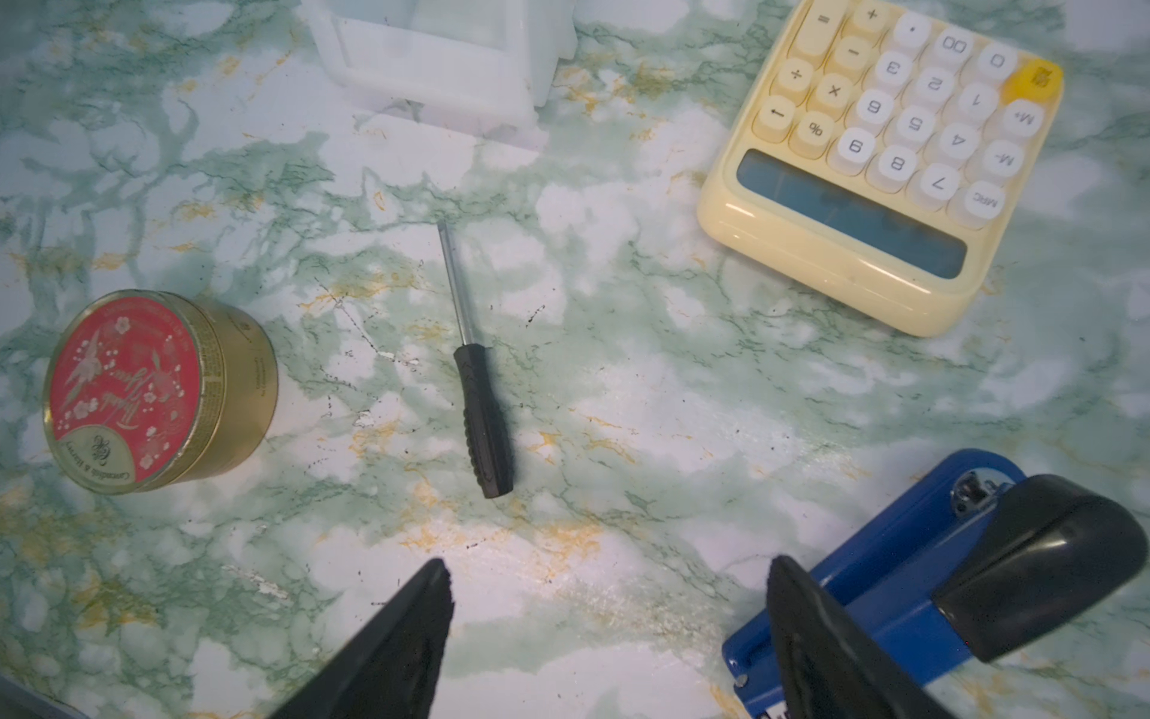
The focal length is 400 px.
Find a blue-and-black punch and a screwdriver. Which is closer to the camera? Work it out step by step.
Blue-and-black punch: at (921, 579), depth ≈ 15.0 cm
Screwdriver: at (480, 405), depth ≈ 20.4 cm
Compare the depths: 15.0 < 20.4
Closer to the camera: blue-and-black punch
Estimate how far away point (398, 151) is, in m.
0.240
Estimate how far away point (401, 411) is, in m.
0.225
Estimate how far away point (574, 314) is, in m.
0.216
